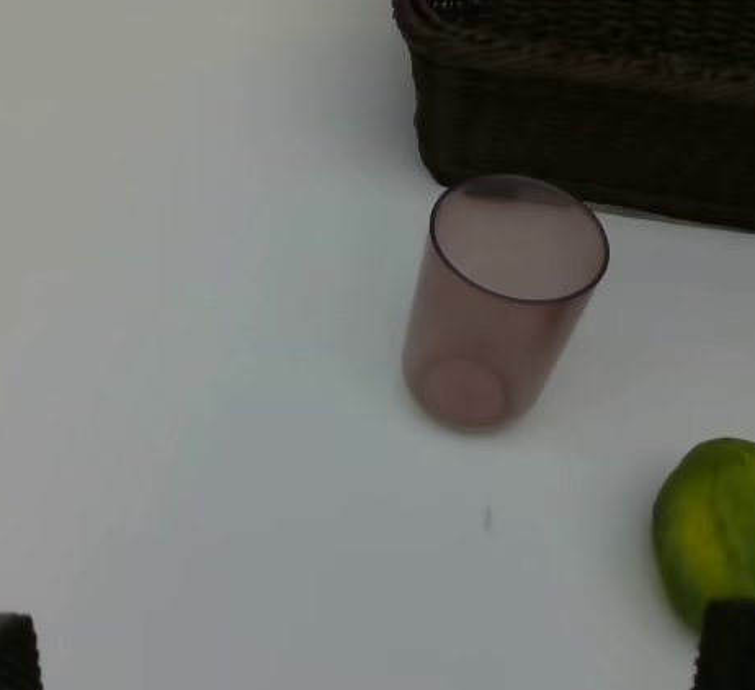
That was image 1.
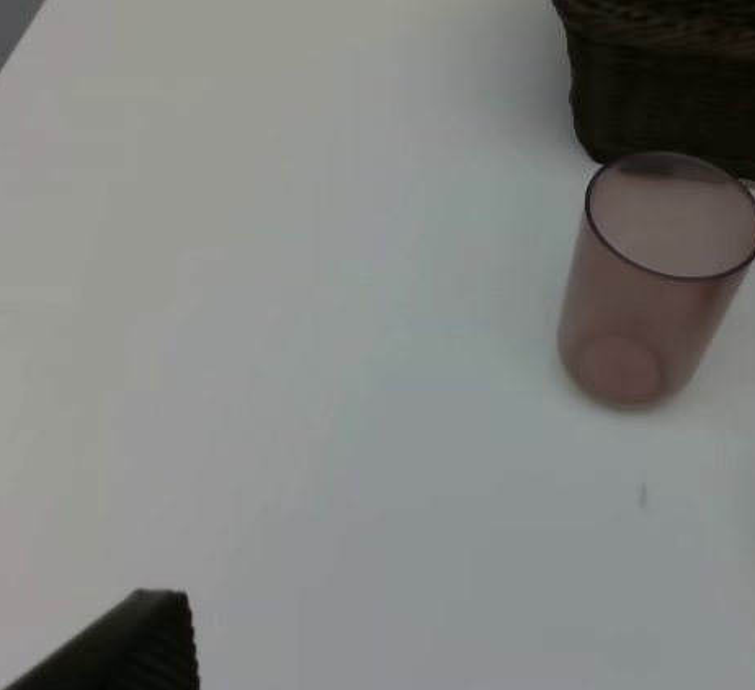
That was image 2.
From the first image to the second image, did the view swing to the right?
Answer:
no
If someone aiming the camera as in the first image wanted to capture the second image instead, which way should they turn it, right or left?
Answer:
left
